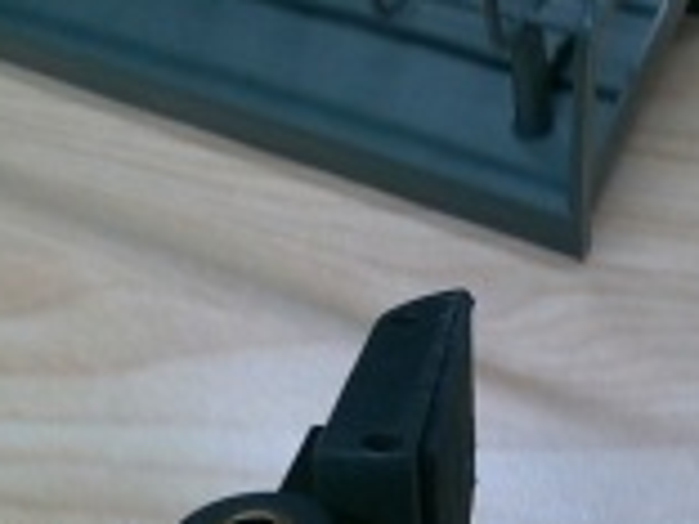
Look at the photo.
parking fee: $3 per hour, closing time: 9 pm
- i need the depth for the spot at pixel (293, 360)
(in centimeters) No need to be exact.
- I'd say 21 centimetres.
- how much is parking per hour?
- $3
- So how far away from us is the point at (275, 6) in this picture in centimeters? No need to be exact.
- Around 25 centimetres.
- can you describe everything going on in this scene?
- a dark blue-grey tray-like thing with a raised rim and some wire or rod parts sits on a pale wood-grain surface, running across the top of the view. a black gripper finger pokes up from the bottom. the picture is a bit blurry and the surface between them is clear.
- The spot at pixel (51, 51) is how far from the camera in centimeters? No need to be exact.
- The depth is 28 centimetres.
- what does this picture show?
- it shows a black gripper finger over a light wood-grain surface, with part of a dark tray-like object at the top.
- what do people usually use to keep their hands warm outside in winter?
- gloves or mittens
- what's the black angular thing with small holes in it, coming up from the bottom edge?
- it's a finger of the gripper.
